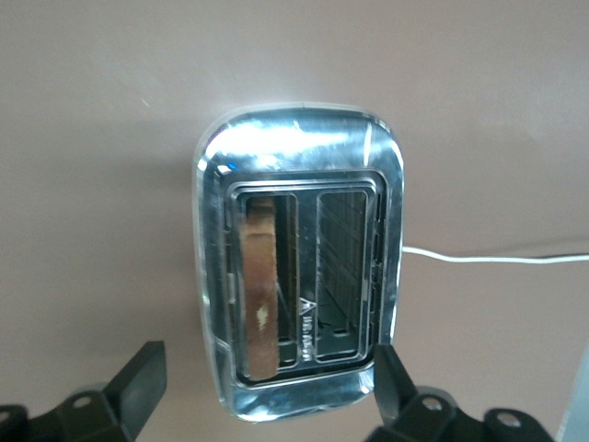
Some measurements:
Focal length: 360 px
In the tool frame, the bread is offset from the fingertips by 12 millimetres left, 13 millimetres up and 62 millimetres forward.
